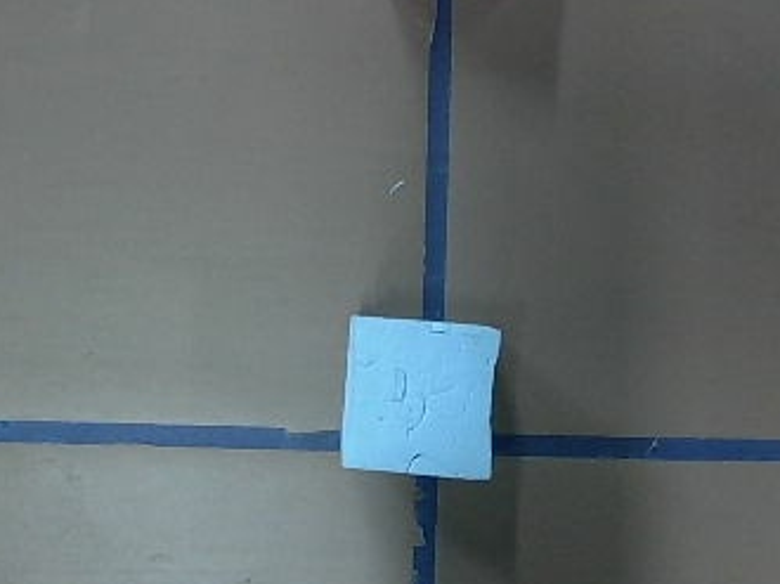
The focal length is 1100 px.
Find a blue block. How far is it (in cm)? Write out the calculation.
Location: (419, 386)
Opposite edges: (414, 475), (426, 321)
Size in the image = sqrt((426 - 414)^2 + (475 - 321)^2) = 154 px
Real size ≈ 6.0 cm
Depth = focal length * real size / size in the image = 1100 * 6.0 / 154 = 42.9 cm
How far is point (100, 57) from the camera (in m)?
0.48
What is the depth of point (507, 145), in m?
0.48
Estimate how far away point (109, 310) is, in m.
0.48
